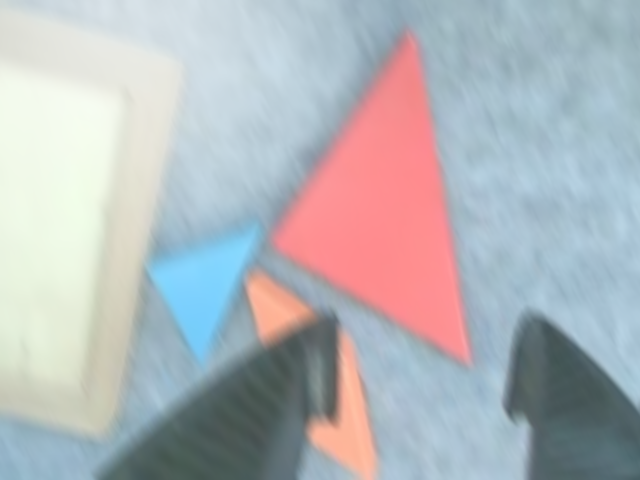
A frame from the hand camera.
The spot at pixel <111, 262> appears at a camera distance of 7 in.
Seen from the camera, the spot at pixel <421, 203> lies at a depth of 7 in.
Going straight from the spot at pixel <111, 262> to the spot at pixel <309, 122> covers 3 in.
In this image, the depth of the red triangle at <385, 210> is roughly 7 in.
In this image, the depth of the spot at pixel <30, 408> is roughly 8 in.
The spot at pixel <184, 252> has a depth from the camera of 7 in.
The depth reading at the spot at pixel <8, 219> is 8 in.
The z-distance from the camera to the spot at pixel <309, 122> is 7 in.
